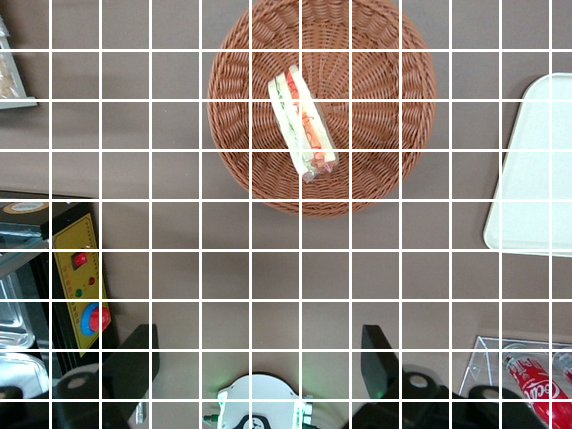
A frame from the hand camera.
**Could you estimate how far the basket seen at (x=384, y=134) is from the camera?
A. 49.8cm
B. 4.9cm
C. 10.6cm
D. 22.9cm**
A

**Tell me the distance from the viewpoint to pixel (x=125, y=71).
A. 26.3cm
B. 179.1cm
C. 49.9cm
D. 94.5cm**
C

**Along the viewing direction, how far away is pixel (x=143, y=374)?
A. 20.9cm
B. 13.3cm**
B

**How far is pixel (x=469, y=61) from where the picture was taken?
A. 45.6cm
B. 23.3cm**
A

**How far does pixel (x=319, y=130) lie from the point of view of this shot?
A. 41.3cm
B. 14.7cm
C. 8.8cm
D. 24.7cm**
A

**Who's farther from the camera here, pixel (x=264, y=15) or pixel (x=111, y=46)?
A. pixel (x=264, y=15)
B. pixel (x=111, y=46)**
B

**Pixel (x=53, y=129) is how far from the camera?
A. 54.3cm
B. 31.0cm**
A

